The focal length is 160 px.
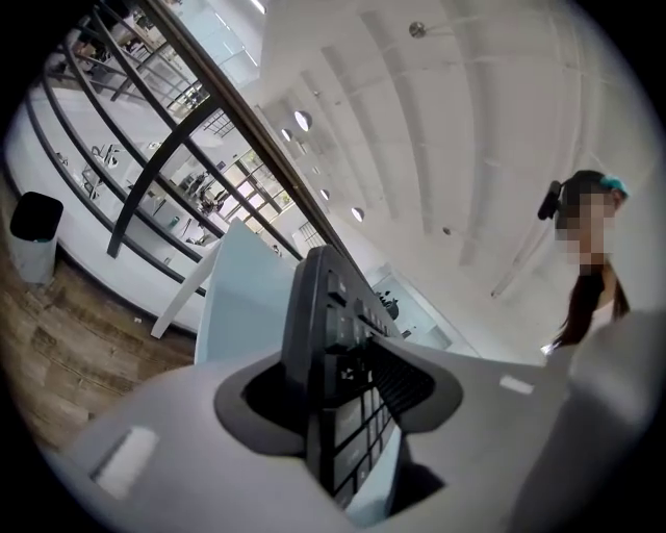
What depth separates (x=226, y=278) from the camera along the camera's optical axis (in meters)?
0.261

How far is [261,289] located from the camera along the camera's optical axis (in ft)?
1.182

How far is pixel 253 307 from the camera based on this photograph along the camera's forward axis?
0.286 metres

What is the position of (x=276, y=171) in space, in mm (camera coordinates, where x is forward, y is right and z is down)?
(522, -219, -351)

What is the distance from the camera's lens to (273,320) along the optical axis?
324 millimetres

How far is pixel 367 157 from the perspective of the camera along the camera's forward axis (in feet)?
12.277

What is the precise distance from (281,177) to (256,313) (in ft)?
1.673

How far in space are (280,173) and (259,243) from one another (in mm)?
278

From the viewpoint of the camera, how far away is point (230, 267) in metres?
0.295

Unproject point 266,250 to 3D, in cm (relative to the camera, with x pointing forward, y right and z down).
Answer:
(55.4, -25.1, -5.1)

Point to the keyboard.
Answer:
[328,313]

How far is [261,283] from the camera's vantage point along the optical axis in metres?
0.378

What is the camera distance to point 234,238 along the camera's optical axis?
15.03 inches
